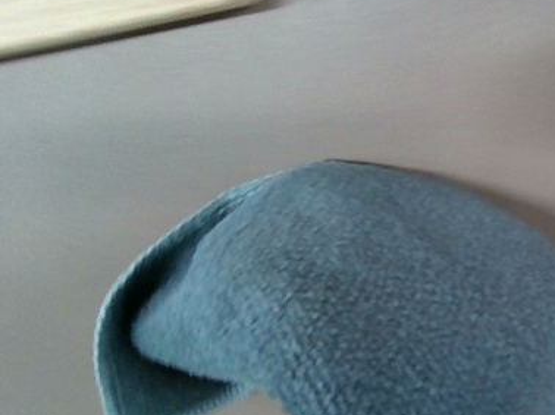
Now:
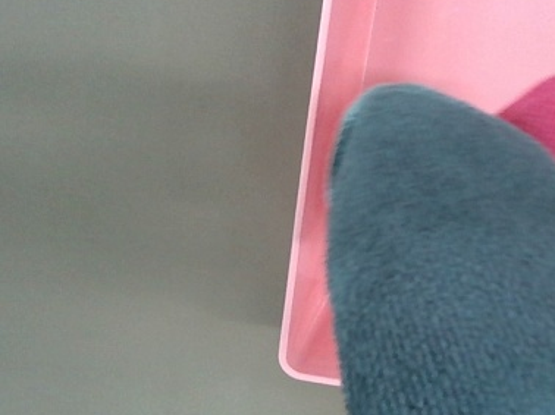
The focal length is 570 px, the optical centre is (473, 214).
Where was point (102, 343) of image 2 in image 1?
out of view
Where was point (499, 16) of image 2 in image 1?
out of view
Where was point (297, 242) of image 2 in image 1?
out of view
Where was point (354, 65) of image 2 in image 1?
out of view
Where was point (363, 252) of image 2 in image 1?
moved
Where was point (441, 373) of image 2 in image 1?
moved
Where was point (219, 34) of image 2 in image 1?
out of view
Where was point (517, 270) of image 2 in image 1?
moved
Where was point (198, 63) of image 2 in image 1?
out of view
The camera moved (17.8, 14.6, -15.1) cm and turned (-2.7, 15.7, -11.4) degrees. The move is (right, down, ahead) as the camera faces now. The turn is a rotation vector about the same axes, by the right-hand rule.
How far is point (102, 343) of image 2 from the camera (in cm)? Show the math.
Match in image 1: out of view, so can't triangulate
Depth ≈ 42.9 cm
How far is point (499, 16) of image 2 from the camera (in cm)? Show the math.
Match in image 1: out of view, so can't triangulate
Depth ≈ 35.5 cm
